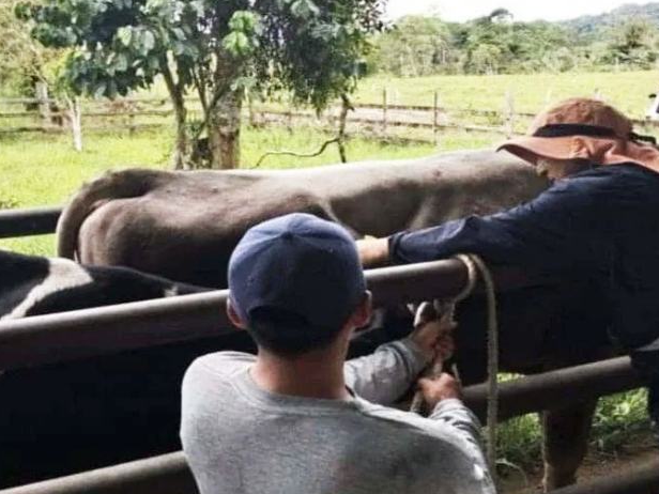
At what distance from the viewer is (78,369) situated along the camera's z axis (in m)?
2.00

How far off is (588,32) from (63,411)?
78.8ft

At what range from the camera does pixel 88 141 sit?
15.3m

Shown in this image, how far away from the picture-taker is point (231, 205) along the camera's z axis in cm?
297

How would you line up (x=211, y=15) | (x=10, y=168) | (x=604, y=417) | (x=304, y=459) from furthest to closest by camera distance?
(x=10, y=168) > (x=211, y=15) > (x=604, y=417) > (x=304, y=459)

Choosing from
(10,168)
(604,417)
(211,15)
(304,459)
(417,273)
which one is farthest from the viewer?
(10,168)

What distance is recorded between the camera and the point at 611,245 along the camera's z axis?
2.05m

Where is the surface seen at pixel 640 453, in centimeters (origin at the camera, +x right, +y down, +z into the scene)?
(124, 83, 418)

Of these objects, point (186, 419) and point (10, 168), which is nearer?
point (186, 419)

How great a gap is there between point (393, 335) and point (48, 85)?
1320cm

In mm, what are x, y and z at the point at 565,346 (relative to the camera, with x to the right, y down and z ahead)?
(698, 296, 3106)

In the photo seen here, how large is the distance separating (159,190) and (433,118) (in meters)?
12.8

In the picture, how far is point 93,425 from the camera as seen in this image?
6.59ft

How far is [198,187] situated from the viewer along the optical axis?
9.93 ft

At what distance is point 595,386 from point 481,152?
1.44m

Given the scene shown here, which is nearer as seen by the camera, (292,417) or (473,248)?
(292,417)

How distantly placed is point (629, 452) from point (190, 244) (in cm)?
221

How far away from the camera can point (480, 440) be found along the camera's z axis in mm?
1493

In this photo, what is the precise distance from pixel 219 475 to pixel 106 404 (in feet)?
2.35

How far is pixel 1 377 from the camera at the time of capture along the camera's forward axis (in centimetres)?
196

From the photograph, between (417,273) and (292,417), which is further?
(417,273)

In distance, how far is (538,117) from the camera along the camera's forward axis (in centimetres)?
225

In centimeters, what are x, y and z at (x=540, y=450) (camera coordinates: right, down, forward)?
(82, 79, 406)
